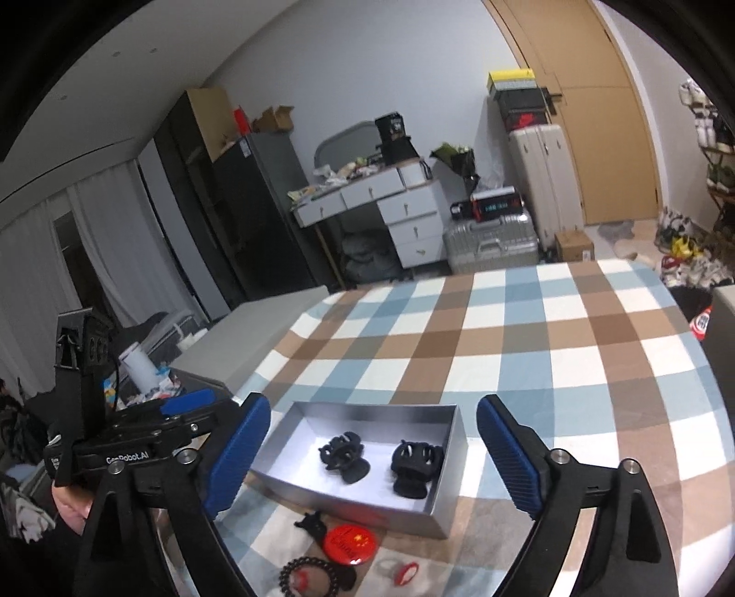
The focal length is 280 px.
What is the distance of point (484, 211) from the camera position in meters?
1.20

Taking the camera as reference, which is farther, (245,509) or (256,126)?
(256,126)

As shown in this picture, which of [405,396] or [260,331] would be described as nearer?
[405,396]

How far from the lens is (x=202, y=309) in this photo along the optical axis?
113.83 inches

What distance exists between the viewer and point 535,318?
354 mm

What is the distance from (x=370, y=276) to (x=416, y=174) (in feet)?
2.52

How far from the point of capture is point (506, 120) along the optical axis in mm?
1235

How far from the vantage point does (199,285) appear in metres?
2.69

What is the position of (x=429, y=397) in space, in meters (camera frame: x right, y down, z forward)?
(0.063, 0.091, 0.316)

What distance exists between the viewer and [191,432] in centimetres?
14.1

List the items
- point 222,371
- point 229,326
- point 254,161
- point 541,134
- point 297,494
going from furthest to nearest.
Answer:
point 254,161 → point 541,134 → point 229,326 → point 222,371 → point 297,494

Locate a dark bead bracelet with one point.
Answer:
[313, 574]

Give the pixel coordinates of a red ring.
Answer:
(404,572)

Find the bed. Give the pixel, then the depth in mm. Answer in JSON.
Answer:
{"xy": [574, 349], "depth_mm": 275}

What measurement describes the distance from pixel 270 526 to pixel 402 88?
7.288ft

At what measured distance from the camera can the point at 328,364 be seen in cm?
46.1

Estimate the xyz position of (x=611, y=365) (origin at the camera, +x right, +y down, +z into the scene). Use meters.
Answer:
(0.259, 0.052, 0.227)

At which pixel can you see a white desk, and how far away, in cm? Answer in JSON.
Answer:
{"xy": [395, 202], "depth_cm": 155.1}

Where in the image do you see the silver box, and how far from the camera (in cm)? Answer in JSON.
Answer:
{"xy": [448, 501], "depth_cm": 17.0}

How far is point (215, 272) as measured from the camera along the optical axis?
8.330 ft

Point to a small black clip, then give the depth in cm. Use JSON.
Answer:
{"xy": [313, 524], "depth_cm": 20.4}

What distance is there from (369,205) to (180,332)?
1579 mm

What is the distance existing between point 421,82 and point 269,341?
6.374 feet
